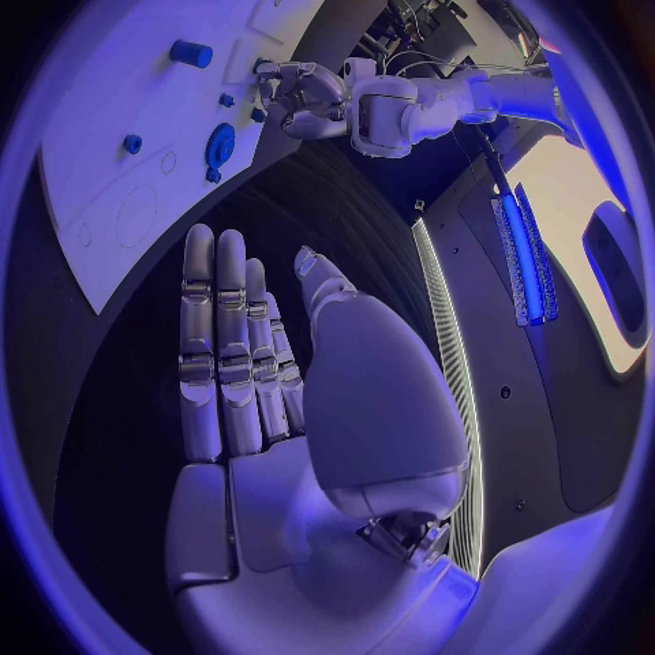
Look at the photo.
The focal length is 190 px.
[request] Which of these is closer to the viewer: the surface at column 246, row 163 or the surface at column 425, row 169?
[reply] The surface at column 246, row 163.
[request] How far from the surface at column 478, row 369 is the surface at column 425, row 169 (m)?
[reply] 2.37m.
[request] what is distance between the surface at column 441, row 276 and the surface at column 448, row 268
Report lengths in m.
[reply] 0.11m.
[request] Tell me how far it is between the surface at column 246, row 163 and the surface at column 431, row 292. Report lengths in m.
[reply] 2.15m.
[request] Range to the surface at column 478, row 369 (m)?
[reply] 1.13m.
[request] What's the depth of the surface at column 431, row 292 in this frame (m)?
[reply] 1.91m.
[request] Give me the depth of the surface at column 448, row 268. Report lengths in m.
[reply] 1.81m.
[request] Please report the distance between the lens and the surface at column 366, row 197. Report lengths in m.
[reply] 1.84m.
